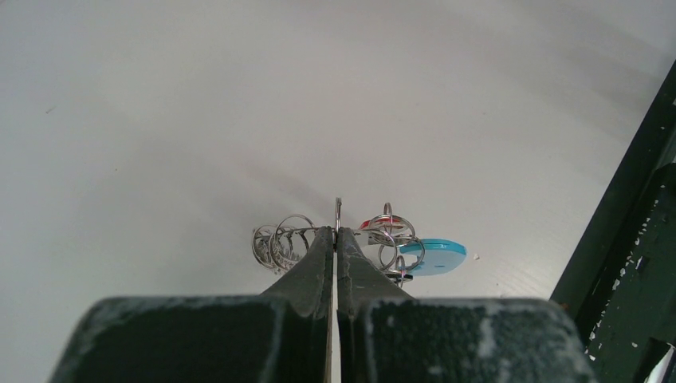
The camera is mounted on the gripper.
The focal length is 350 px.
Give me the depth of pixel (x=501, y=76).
37.8 centimeters
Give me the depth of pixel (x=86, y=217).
33.2 centimeters
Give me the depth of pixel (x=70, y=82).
38.3 centimeters
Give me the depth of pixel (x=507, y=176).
34.0 centimeters
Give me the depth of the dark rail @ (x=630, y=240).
31.7 centimeters
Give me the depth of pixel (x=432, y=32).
39.9 centimeters
